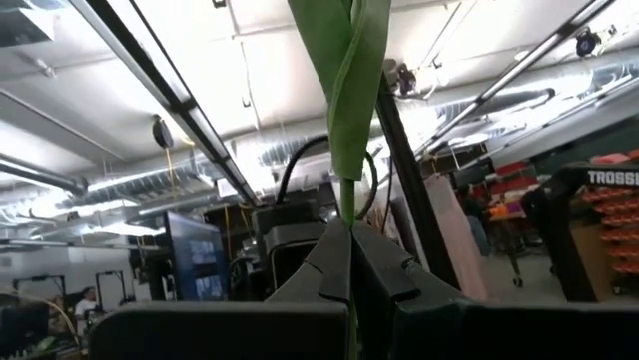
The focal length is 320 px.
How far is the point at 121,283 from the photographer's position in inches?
190.80

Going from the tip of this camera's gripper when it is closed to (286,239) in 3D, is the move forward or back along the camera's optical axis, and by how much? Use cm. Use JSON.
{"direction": "forward", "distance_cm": 12.1}

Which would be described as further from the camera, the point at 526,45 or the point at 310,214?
the point at 526,45

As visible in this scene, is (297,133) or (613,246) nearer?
(613,246)

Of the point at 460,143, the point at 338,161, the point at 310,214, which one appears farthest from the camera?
the point at 460,143

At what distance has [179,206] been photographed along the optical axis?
505.9 centimetres

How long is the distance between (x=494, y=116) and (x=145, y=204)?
554.0 centimetres

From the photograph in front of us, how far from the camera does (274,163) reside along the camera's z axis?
15.178 ft

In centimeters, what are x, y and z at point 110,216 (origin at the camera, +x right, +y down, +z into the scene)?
(-320.8, 50.1, 486.0)

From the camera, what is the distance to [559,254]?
639 millimetres

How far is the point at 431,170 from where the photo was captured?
18.366ft

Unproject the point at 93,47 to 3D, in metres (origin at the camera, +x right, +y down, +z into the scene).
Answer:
(-1.790, -1.062, 2.504)

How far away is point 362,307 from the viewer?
8.8 cm

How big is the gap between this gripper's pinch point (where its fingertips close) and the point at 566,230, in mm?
707

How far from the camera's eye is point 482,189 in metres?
5.404

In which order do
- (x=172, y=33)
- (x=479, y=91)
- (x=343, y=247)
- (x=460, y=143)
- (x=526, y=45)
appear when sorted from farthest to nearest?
(x=460, y=143)
(x=479, y=91)
(x=526, y=45)
(x=172, y=33)
(x=343, y=247)

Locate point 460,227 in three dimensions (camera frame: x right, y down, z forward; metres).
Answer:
(1.582, 0.502, 3.676)

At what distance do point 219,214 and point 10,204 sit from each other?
8.584ft

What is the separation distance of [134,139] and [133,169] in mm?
596

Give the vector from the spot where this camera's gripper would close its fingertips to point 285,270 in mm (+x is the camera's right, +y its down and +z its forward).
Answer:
(-35, 39, 107)

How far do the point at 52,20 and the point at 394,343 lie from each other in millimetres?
2892

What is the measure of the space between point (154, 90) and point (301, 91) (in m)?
2.166

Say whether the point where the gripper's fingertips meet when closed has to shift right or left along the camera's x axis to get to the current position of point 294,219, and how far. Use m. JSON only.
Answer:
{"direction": "left", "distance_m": 0.035}

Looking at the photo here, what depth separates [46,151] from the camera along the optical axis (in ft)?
11.714

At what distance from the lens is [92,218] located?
188.35 inches

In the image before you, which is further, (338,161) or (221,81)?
(221,81)

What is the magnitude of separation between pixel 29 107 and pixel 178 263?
2945 millimetres
